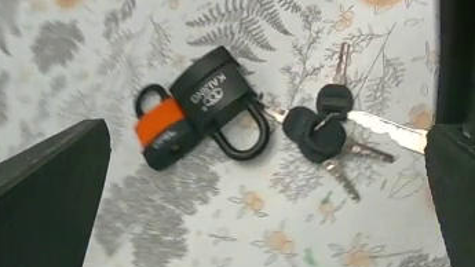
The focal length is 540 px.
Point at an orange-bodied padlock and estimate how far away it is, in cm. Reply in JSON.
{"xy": [165, 134], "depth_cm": 41.4}
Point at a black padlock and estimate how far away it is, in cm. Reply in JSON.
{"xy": [212, 90], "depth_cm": 41.3}
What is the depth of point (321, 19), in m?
0.435
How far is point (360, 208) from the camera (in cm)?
36.8
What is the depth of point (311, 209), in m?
0.379
